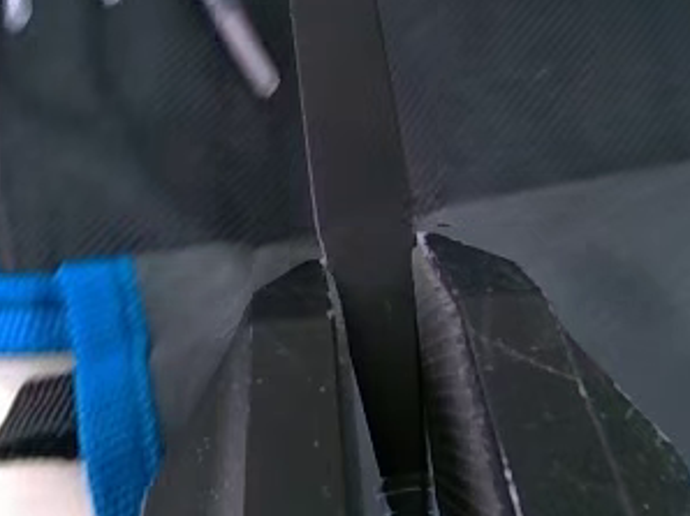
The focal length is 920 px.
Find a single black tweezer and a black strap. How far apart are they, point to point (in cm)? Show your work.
Single black tweezer: pixel (336, 52), depth ≈ 11.1 cm
Black strap: pixel (31, 424), depth ≈ 12.2 cm
Gap in the image plane ≈ 6.3 cm
Depth gap = 12.2 − 11.1 = 1.1 cm
Straight-line distance = √(gap in the image plane² + depth gap²) = √(6.3² + 1.1²) = 6.4 cm
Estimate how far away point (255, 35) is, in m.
0.145
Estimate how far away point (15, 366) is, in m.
0.125
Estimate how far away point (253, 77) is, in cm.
14.2
